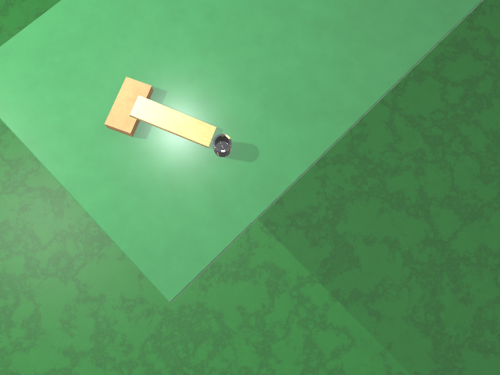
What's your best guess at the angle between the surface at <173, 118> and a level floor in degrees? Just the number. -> 9
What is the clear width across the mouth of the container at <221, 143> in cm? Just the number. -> 3
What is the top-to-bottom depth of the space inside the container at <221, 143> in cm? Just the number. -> 4
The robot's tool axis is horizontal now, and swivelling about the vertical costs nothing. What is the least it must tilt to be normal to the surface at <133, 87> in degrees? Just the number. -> 90
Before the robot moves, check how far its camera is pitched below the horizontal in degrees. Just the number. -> 77
